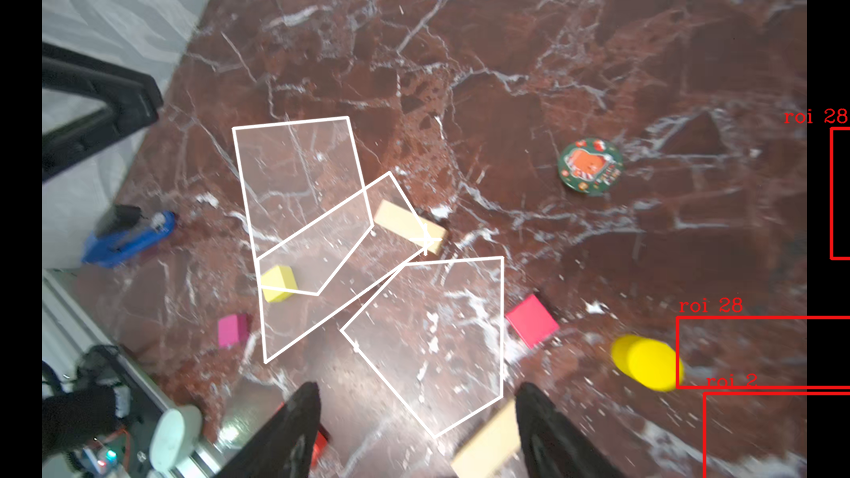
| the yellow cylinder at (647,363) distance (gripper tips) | 18.7cm |
